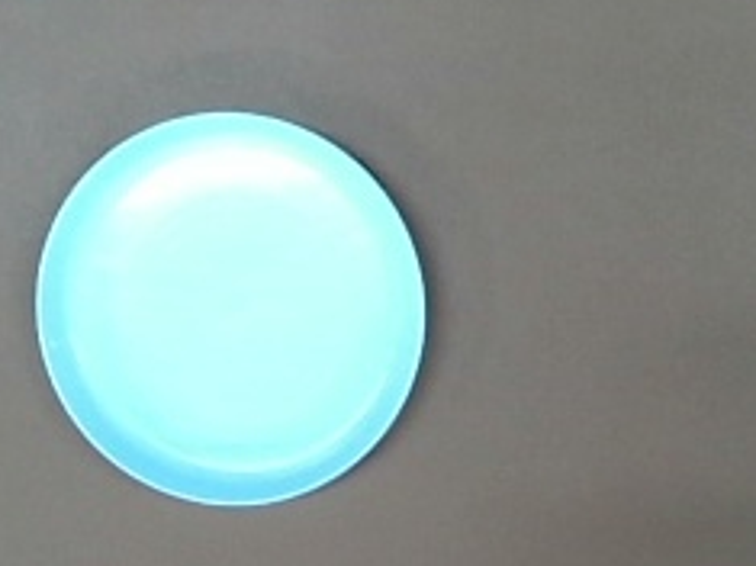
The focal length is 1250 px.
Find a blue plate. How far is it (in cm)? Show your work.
Pixel: (233, 310)
Opposite edges: (230, 114), (230, 503)
Size in the image = 503 − 114 = 389 px
Real size ≈ 18.5 cm
Depth = focal length × real size ÷ size in the image = 1250 × 18.5 ÷ 389 = 59.4 cm
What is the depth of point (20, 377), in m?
0.619
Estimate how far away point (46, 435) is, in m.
0.623
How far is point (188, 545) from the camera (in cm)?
62.9
